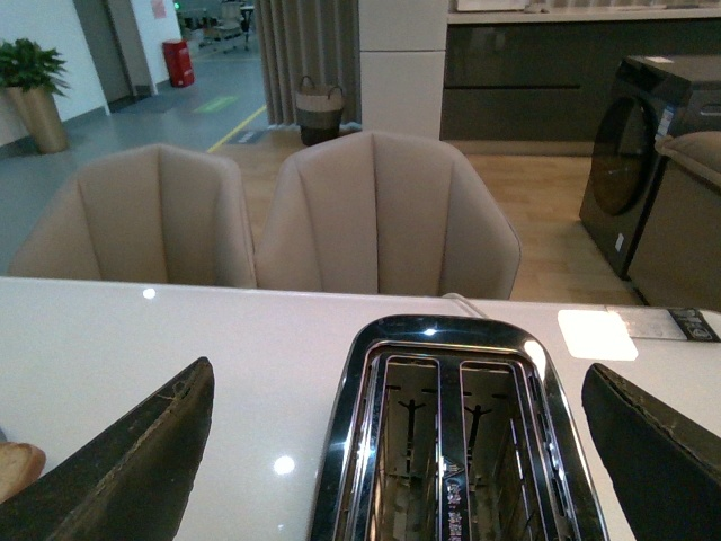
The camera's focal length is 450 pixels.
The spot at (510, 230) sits 83 centimetres from the camera.
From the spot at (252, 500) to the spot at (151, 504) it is 41 centimetres.
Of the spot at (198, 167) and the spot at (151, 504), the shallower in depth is the spot at (151, 504).
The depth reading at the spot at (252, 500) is 44 centimetres.
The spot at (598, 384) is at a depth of 9 centimetres.
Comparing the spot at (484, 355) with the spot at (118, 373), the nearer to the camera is the spot at (484, 355).
